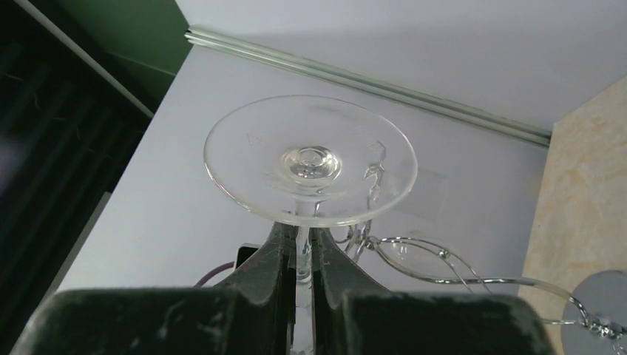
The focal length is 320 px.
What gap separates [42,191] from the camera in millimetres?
1744

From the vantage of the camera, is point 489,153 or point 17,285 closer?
point 489,153

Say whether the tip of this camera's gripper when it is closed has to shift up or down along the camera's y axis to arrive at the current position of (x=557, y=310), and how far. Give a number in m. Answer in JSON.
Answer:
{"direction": "down", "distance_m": 0.182}

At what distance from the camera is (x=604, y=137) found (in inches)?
20.58

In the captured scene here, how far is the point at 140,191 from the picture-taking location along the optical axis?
0.777 metres

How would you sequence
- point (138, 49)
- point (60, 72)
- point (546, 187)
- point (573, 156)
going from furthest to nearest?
point (60, 72) → point (138, 49) → point (546, 187) → point (573, 156)

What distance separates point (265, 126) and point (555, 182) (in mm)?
695

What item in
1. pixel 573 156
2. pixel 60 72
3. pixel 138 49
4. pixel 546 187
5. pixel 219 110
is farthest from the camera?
pixel 60 72

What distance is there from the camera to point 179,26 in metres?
1.226

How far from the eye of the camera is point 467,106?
29.70 inches

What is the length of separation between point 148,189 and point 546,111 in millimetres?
918

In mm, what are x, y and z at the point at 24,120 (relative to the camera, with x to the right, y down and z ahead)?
(-1423, -289, 1556)

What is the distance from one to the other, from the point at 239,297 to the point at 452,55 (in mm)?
708

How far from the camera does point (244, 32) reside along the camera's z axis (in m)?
0.815

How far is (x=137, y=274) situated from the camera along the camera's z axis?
0.723m

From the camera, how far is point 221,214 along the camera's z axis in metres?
0.746

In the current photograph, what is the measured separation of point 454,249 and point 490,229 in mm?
94

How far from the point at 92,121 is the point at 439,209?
2.027 meters

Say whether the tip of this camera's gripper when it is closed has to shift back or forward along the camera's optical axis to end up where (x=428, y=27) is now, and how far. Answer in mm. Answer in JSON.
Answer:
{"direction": "forward", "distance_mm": 442}

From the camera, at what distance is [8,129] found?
1507mm

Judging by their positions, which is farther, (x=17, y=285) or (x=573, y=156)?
(x=17, y=285)

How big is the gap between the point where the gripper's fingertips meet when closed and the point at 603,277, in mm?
468

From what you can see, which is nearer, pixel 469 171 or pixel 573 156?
pixel 573 156

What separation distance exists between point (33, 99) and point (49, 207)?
619 mm

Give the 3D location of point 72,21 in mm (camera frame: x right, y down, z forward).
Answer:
(-1096, -719, 1432)

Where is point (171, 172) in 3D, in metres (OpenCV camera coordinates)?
(-0.351, -0.017, 0.784)

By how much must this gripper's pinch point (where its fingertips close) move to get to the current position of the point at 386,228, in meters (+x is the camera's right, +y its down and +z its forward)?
(0.168, 0.089, 0.572)
